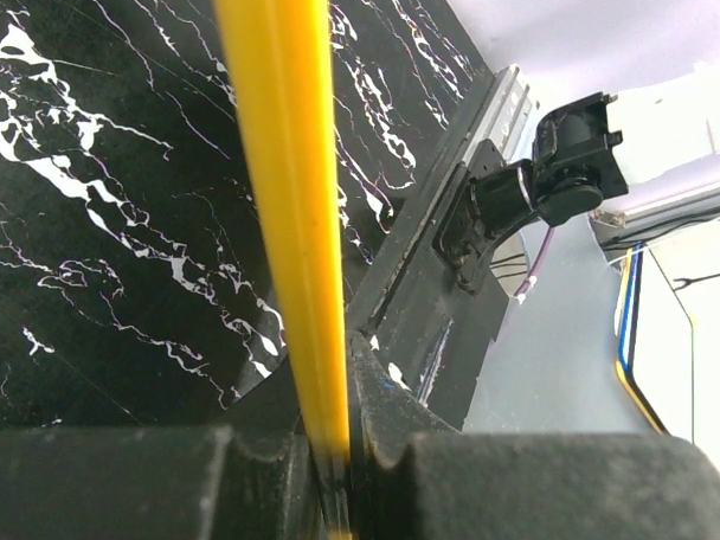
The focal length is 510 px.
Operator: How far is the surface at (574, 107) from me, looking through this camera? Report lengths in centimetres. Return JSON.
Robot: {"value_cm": 44.3}
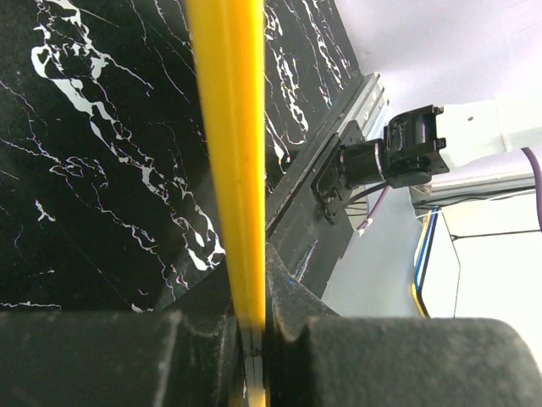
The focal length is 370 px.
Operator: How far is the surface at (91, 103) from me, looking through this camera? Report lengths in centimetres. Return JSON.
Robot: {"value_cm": 25.2}
